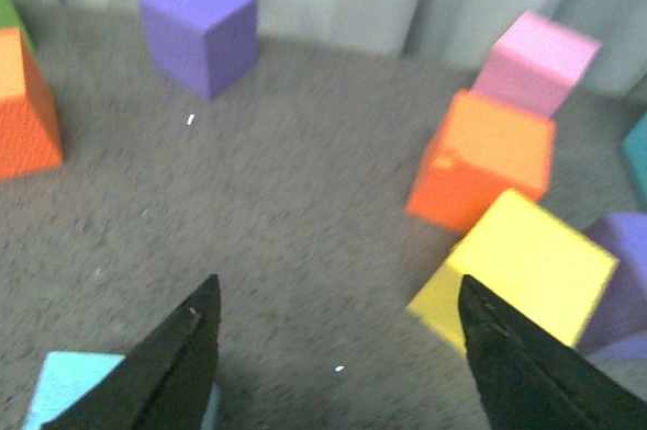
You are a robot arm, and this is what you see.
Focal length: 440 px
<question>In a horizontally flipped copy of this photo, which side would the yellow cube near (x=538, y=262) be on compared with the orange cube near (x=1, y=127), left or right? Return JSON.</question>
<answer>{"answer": "left"}</answer>
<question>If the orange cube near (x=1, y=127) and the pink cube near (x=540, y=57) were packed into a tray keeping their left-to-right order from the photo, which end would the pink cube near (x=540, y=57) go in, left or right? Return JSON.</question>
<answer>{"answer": "right"}</answer>
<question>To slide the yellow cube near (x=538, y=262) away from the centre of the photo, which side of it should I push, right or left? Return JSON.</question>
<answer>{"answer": "left"}</answer>
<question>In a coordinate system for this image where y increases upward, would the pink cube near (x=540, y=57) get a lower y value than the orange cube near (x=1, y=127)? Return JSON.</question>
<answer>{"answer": "no"}</answer>
